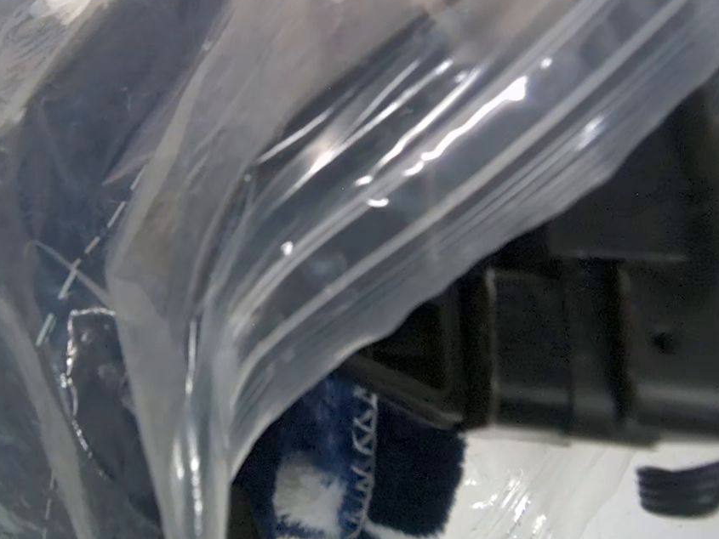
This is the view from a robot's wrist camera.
From the camera, how far is pixel [607, 303]?
A. 16.5 cm
B. 11.1 cm
B.
Who is nearer to the camera, pixel [231, 509] or pixel [556, 319]?
A. pixel [556, 319]
B. pixel [231, 509]
B.
how far is pixel [231, 509] from pixel [607, 303] in real life
A. 11.0 cm
B. 7.0 cm
B.
Next, the distance between pixel [673, 225] and pixel [636, 319]. Give it in centimetres.
1.6 cm
